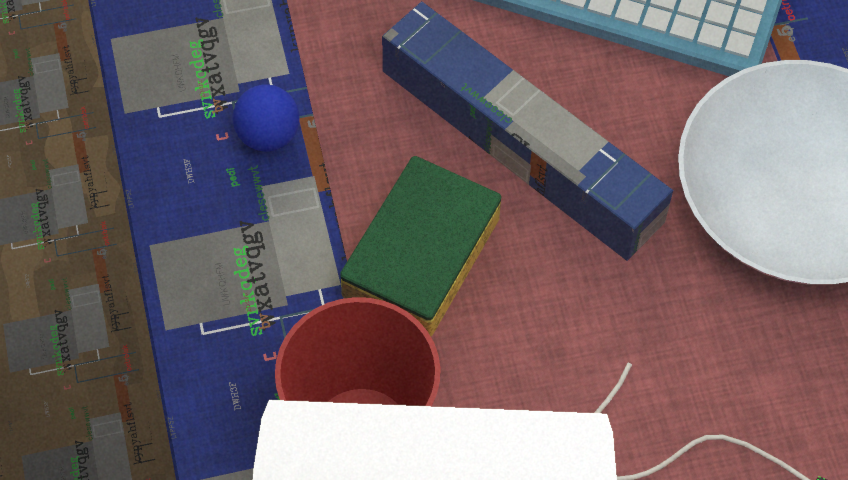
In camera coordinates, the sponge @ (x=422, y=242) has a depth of 109.7 cm.
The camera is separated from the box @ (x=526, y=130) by 112.2 cm.
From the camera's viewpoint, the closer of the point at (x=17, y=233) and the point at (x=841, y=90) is the point at (x=841, y=90).
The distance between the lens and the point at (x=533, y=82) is 119.0 cm.
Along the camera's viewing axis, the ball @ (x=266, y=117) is 113.0 cm out.
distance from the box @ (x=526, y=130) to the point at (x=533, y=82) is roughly 7.8 cm
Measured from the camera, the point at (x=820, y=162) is 115.8 cm away.
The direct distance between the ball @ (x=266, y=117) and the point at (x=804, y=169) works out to 34.6 cm.
